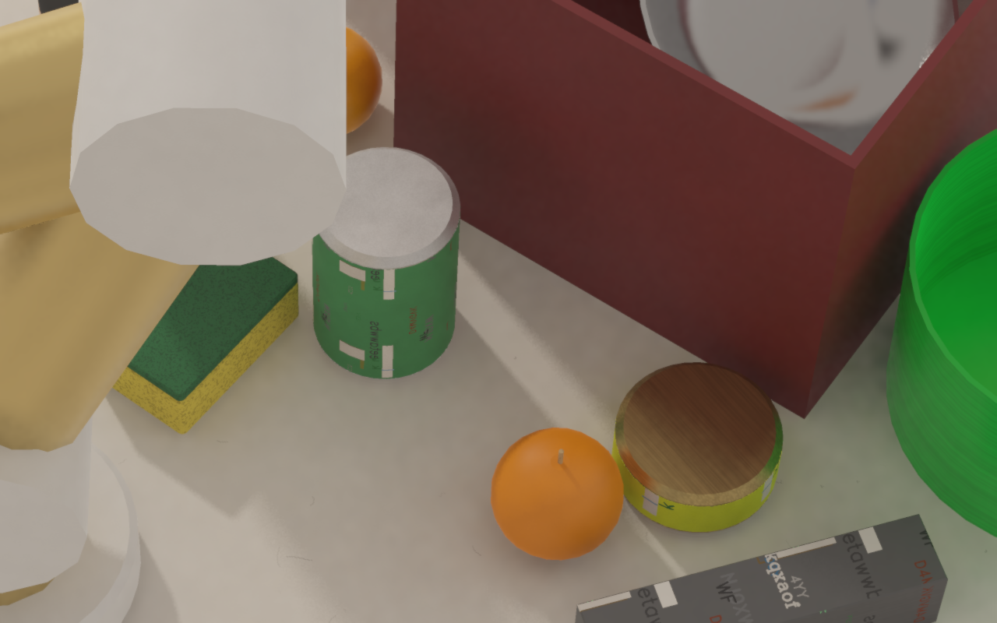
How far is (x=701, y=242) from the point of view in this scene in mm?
1799

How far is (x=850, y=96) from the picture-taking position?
74.31 inches

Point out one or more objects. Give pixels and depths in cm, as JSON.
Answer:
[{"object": "sponge", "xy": [209, 339], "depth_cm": 182.8}]

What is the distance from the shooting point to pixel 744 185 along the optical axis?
1.741 metres

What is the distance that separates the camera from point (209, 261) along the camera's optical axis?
1.471 meters

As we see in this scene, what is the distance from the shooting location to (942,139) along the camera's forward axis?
1.805 meters

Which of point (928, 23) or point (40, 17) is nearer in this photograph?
point (40, 17)

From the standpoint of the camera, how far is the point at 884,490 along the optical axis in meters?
1.838

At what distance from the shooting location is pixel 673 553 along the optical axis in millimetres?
1813

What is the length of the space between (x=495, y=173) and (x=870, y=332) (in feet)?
0.703

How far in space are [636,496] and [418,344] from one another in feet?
0.449

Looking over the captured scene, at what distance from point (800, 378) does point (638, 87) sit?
19.3 centimetres

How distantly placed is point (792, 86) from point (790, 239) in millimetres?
156

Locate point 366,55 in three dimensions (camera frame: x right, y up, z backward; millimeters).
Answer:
(-70, 136, -1918)

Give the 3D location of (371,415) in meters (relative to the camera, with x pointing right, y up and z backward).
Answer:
(-0.065, -0.053, -1.852)

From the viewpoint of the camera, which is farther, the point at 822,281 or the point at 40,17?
the point at 822,281

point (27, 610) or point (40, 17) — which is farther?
point (27, 610)

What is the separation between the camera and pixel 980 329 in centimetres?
189.0
